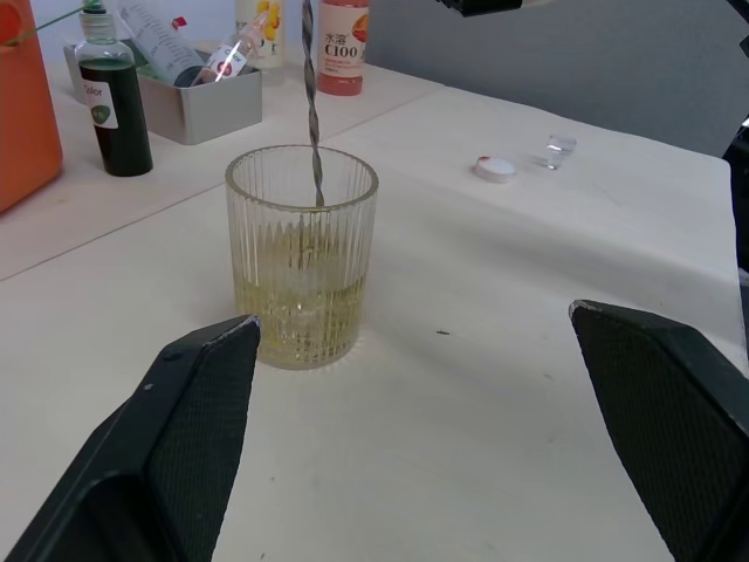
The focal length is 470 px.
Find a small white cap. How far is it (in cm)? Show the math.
Pixel: (494, 170)
Edge pixels: (473, 166), (514, 174)
Apparent size = sqrt((514 - 473)**2 + (174 - 166)**2) = 42 px
Real size ~ 4.1 cm
Distance = focal length * real size / apparent size = 470 * 4.1 / 42 = 45.9 cm
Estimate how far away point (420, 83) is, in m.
0.732
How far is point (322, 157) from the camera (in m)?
0.236
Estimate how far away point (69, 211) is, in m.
0.340
